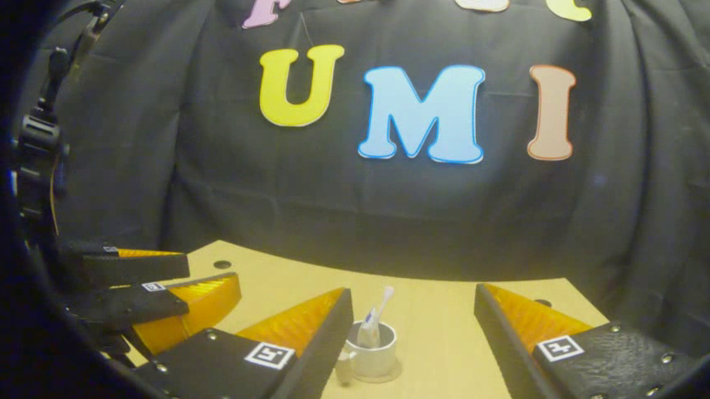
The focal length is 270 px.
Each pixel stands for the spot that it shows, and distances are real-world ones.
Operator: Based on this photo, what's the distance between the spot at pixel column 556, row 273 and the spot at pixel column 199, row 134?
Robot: My estimate is 1372 millimeters.
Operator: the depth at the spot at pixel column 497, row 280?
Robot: 669 millimeters.
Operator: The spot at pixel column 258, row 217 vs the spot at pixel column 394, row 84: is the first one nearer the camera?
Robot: No
